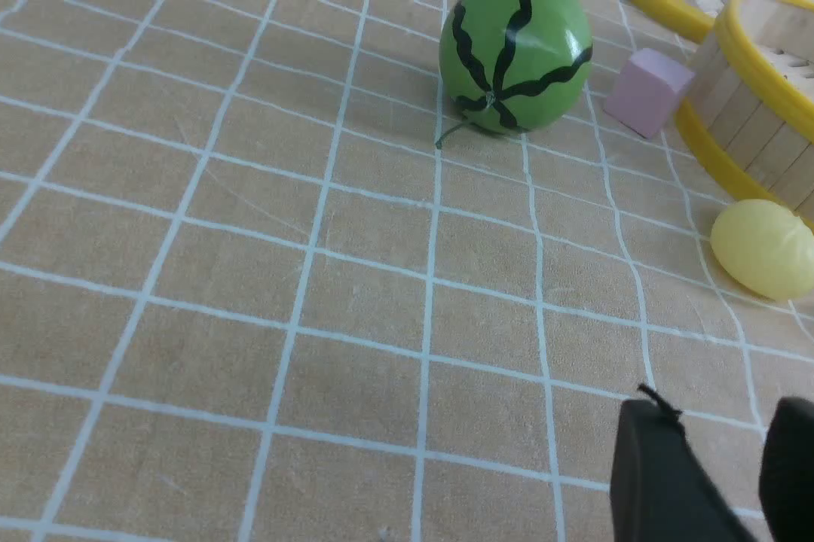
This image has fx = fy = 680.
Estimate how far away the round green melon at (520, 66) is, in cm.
32.2
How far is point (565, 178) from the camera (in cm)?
35.0
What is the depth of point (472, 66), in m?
0.313
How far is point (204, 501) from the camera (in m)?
0.180
